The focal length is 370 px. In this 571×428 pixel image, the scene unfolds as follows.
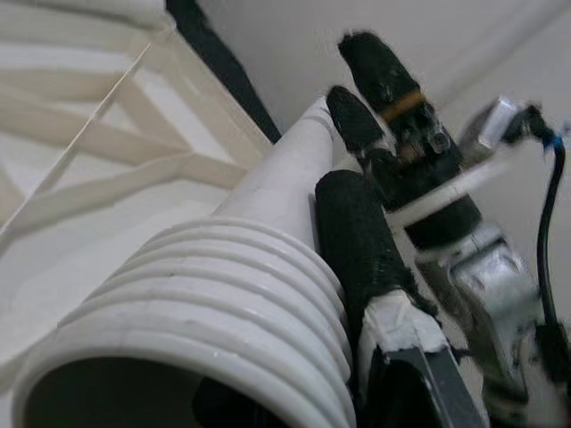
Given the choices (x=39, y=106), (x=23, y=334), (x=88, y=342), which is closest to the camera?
(x=88, y=342)

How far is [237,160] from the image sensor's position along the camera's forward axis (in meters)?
0.430

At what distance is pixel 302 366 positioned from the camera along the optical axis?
6.0 centimetres

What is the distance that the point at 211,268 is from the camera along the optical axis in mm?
67

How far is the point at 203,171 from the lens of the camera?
359 millimetres

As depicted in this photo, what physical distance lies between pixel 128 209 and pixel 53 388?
0.218 meters

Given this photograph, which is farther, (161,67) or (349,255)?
(161,67)

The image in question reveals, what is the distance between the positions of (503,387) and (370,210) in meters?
0.223

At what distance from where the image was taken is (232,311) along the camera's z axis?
0.201 ft

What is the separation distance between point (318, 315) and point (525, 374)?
22.5 cm

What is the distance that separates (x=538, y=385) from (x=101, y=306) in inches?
10.14

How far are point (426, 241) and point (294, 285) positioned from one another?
0.581 ft

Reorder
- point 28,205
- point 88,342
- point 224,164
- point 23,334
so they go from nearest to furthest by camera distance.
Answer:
point 88,342
point 23,334
point 28,205
point 224,164

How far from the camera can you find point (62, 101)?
11.44 inches

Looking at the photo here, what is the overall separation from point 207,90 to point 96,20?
0.140m

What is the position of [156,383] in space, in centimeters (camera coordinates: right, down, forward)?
(-2.6, 3.5, 7.8)

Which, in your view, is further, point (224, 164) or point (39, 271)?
point (224, 164)

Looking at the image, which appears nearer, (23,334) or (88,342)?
(88,342)

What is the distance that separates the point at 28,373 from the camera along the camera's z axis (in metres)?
0.061

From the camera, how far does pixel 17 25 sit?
30.3 centimetres

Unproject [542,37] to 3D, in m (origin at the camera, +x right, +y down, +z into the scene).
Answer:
(0.333, -0.226, 0.445)

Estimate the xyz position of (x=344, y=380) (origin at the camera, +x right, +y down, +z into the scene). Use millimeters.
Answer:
(12, 30, 66)

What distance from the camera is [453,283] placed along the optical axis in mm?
216
